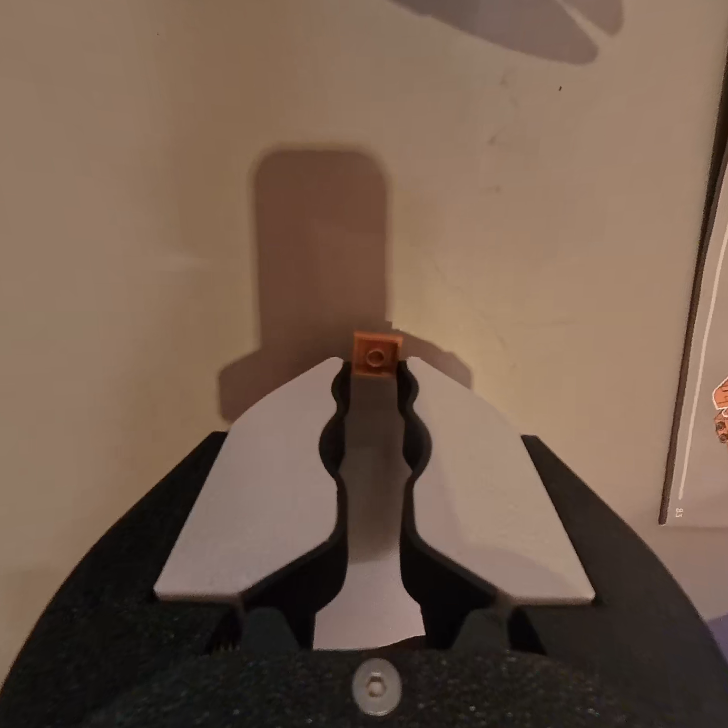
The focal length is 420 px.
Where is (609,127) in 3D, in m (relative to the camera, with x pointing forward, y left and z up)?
(0.154, -0.087, 0.083)

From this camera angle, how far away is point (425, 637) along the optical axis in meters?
0.174

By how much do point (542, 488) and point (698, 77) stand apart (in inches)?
6.47

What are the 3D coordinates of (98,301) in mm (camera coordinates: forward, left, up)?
(164, 99, 23)

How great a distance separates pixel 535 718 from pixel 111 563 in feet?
0.207

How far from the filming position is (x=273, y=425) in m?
0.096

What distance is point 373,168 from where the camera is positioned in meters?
0.158

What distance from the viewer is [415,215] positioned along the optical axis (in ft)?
0.522

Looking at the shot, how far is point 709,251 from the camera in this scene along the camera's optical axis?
15.4 cm

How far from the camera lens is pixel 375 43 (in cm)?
15.4

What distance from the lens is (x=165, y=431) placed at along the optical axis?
169 millimetres

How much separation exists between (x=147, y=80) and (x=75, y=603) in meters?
0.167

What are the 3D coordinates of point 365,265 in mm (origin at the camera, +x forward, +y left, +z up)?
(161, -1, 36)

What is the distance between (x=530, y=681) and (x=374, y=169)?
0.155 metres

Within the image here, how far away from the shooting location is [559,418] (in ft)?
0.541

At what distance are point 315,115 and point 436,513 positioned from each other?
0.143 meters

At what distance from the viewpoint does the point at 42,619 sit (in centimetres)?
5.8
